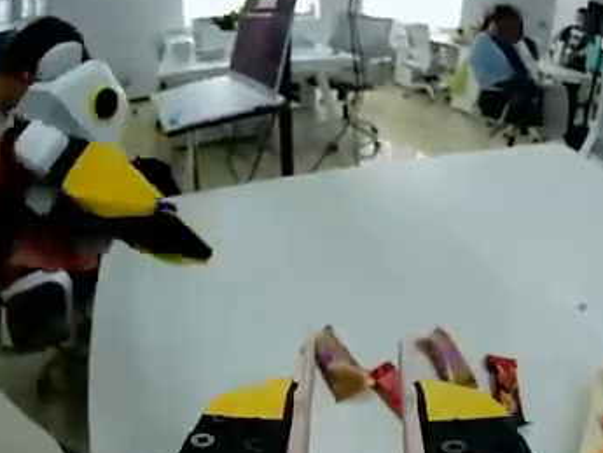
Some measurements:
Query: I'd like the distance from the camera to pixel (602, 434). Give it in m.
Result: approximately 0.228 m
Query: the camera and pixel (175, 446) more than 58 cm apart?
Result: no
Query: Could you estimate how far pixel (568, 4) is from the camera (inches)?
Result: approximately 155.8 in
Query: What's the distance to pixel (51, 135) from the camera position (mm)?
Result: approximately 156 mm
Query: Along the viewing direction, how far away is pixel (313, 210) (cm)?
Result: approximately 60.2 cm
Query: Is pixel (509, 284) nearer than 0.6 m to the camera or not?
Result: yes
